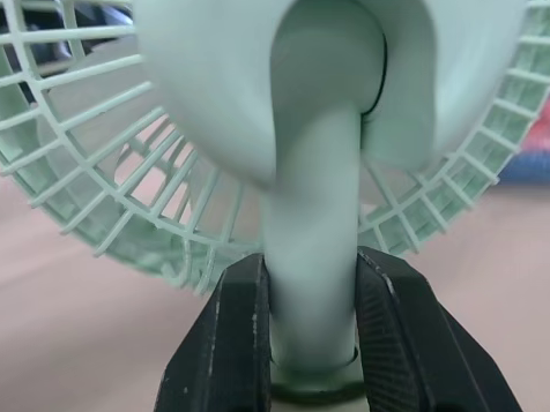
The z-distance from the camera to the spot at (x=376, y=90) is 7.1 cm.
The distance between the lens and the spot at (x=347, y=122) is 7.3 cm.
Comparing how far the spot at (x=332, y=238) and the spot at (x=171, y=276) are from the camera, the farther is the spot at (x=171, y=276).
The depth at the spot at (x=272, y=216) is 8.1 cm.
The distance between the lens and the spot at (x=322, y=342) is 8.9 cm.
